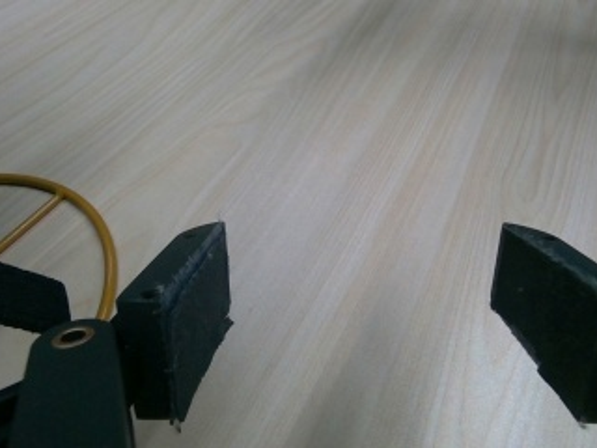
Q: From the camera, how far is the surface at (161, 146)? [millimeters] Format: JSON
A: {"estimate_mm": 241}
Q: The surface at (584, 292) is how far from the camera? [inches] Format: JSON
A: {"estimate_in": 2.7}
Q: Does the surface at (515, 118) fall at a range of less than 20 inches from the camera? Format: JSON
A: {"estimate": true}
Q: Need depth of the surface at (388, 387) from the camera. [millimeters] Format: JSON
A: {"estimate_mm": 159}
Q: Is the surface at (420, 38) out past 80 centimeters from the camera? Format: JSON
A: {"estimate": false}
